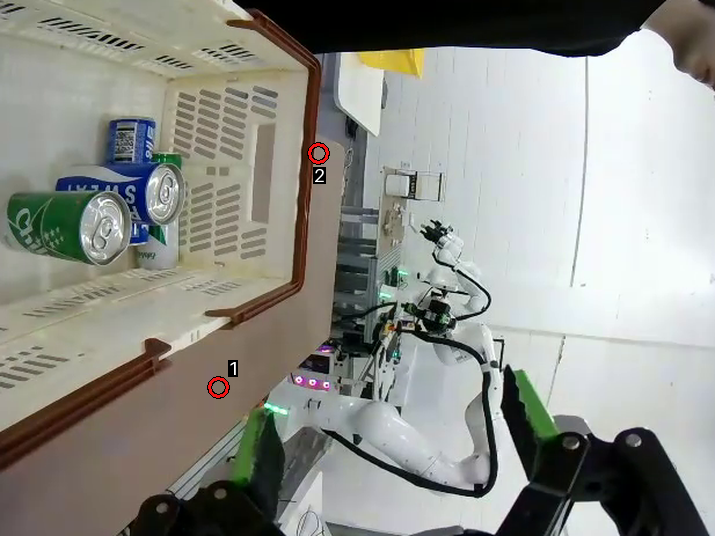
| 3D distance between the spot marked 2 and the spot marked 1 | 61 centimetres |
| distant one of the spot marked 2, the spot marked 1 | the spot marked 2 |
